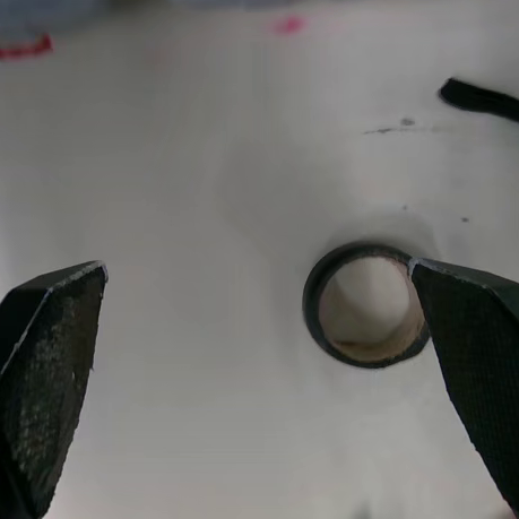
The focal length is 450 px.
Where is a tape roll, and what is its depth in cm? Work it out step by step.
Pixel: (322, 290)
Edge pixels: (346, 246), (377, 367)
Span in pixels = √((377 - 346)² + (367 - 246)²) = 125 px
Actual span ≈ 4.5 cm
Distance from the camera = focal length × actual span / span in pixels = 450 × 4.5 / 125 = 16.2 cm
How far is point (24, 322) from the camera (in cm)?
6.5
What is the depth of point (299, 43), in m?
0.143
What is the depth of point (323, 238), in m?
0.153
